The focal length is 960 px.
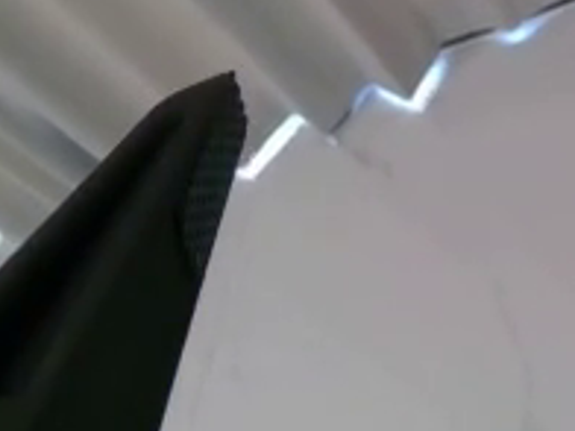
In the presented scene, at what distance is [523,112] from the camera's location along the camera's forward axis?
1.395 m

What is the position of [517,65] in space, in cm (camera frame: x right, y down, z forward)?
(36.0, -23.5, 146.2)

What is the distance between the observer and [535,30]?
1481 millimetres

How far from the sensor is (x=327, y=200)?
61.04 inches

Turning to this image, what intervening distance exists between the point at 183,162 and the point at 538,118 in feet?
4.071

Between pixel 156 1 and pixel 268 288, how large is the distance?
465 mm

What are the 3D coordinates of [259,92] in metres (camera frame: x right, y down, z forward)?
(-0.041, -0.203, 1.612)

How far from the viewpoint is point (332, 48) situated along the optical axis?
1538 mm

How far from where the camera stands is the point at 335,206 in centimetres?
152.6

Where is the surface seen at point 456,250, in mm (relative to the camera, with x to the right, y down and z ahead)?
(233, 50, 1317)

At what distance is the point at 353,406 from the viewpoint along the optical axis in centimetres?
128.4

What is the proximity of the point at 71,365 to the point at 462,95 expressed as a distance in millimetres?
1400

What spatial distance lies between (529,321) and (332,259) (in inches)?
14.67

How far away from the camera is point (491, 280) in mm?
1253

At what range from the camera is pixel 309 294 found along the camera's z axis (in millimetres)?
1451

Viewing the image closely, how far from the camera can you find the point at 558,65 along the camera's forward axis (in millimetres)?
1407

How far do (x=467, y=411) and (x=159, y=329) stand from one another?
1.037 metres
